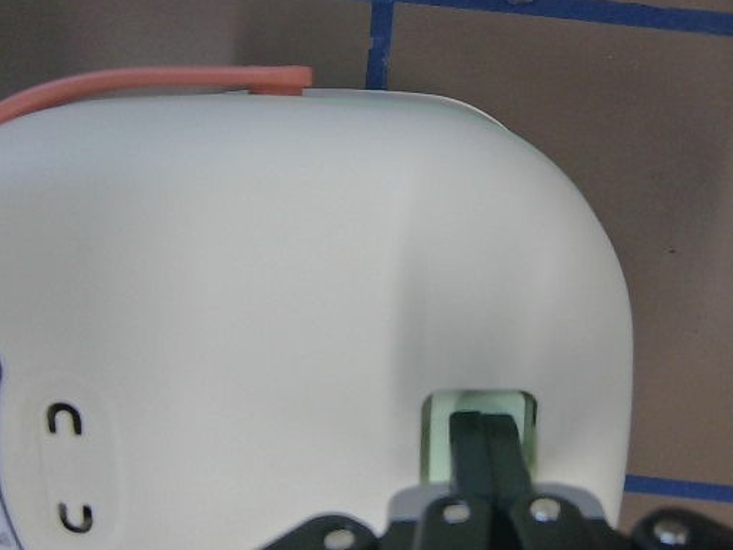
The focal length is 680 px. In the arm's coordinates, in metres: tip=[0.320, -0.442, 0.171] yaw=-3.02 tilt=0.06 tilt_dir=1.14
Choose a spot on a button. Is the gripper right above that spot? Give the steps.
Button: pixel (437, 441)
Going straight down, the gripper lands at: (466, 269)
Offset right in the picture ≈ -0.010 m
Offset up in the picture ≈ 0.006 m, ignoring height (the point only appears below the landing spot because of the viewpoint)
Picture right, in the arm's axes = (cos(yaw), sin(yaw)) = (cos(-3.02), sin(-3.02)) = (-0.993, -0.121)
Picture up, in the arm's axes = (-sin(yaw), cos(yaw)) = (0.121, -0.993)
Move = offset right × picture right + offset up × picture up = -0.010 × (-0.993, -0.121) + 0.006 × (0.121, -0.993) = (0.011, -0.005) m
Goal = tip + move = (0.320, -0.442) + (0.011, -0.005) = (0.331, -0.447) m
Length of the move = √(0.011² + (-0.005)²) = 0.012 m
Lined up (within 0.02 m)? 0.012 < 0.02, so yes
